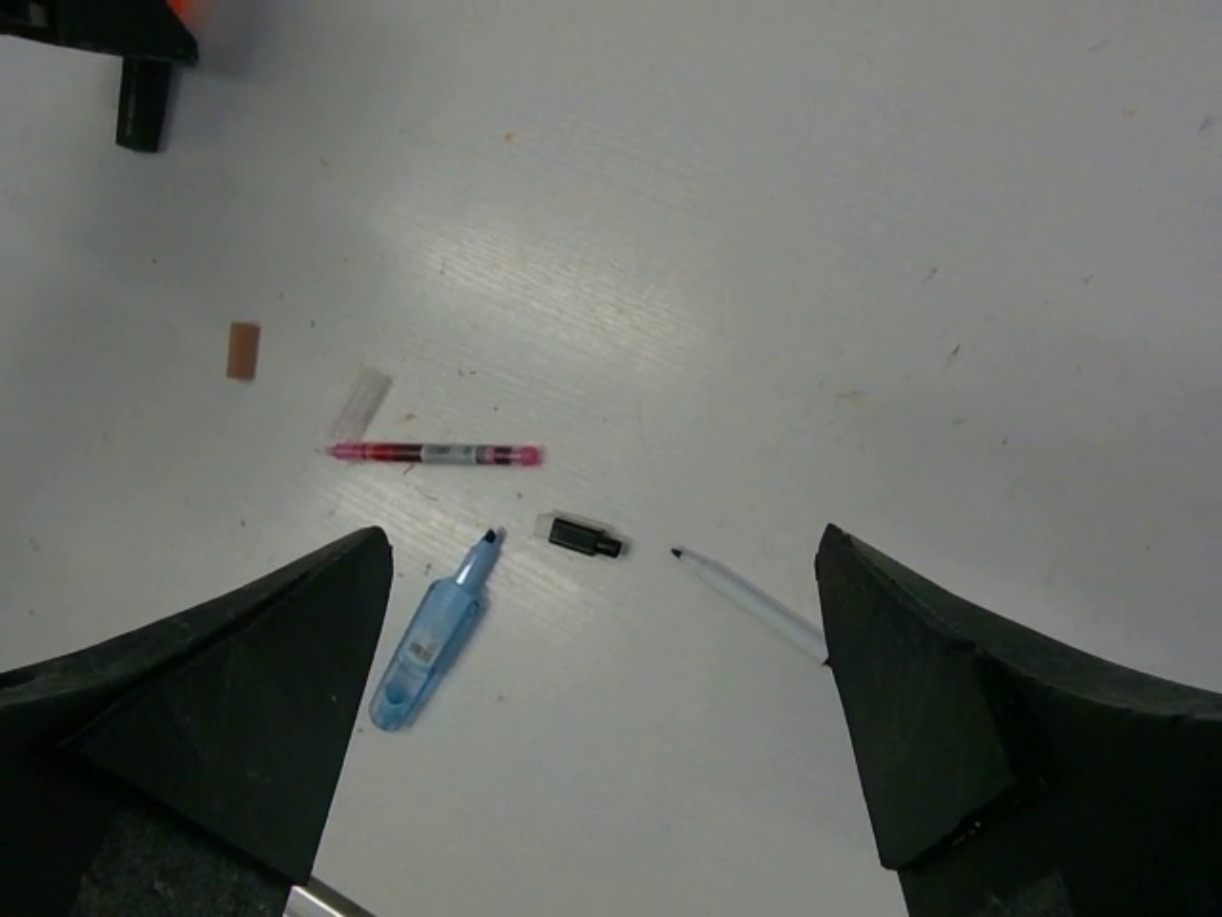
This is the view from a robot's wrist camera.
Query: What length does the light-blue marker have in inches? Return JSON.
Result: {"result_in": 4.6}
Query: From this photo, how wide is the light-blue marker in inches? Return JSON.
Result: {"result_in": 1.1}
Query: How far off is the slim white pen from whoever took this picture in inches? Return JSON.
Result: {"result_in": 13.5}
